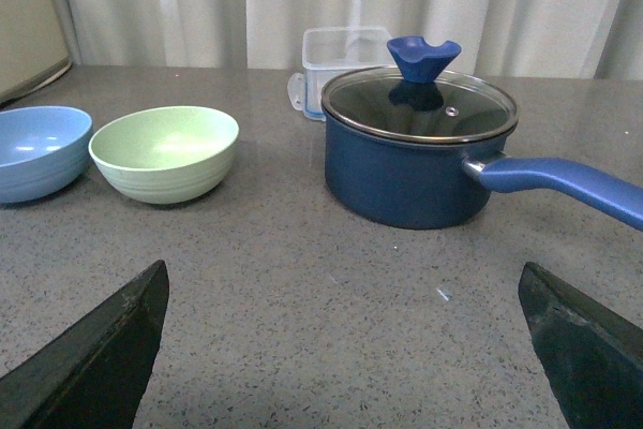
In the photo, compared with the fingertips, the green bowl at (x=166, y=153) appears higher.
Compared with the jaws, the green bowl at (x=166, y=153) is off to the left.
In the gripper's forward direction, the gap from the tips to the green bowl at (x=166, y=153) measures 12 inches.
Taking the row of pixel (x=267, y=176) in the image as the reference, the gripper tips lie below it.
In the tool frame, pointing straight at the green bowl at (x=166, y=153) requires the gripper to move down.
